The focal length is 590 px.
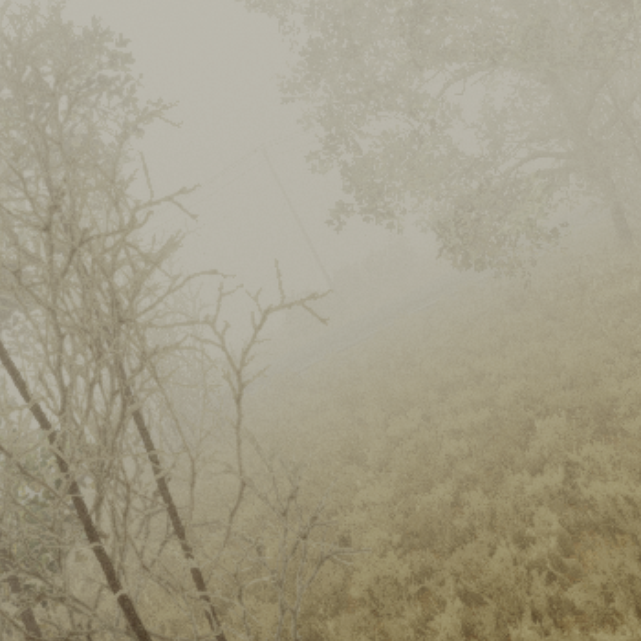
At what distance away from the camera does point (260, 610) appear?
7.44 metres

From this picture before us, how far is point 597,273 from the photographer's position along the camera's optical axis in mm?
14557

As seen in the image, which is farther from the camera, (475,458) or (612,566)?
(475,458)

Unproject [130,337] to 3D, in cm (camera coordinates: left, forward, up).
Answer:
(153, 488, -13)

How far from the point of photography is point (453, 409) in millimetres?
11170

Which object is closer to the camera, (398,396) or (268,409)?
(398,396)

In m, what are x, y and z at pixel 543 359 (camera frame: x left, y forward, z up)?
(-4.04, 10.39, -0.70)

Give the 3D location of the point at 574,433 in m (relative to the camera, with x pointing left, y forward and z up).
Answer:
(-3.17, 7.18, -1.39)

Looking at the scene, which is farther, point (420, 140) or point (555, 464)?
point (420, 140)

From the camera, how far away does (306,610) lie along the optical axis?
7.43 meters

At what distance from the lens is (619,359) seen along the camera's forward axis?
9.17 meters

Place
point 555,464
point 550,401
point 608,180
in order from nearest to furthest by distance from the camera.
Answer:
point 555,464, point 550,401, point 608,180

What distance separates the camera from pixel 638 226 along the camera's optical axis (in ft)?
55.9

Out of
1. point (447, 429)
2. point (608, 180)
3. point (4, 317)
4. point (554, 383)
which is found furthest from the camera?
point (608, 180)

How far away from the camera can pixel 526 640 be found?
4771 millimetres

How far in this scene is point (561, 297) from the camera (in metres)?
12.9

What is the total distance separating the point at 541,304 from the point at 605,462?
8885 mm

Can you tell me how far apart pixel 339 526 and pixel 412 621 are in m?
2.65

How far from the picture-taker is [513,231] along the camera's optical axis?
13.6 metres

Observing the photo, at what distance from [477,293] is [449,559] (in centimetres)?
1497

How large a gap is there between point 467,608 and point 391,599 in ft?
2.77

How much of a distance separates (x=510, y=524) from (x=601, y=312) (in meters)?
7.49
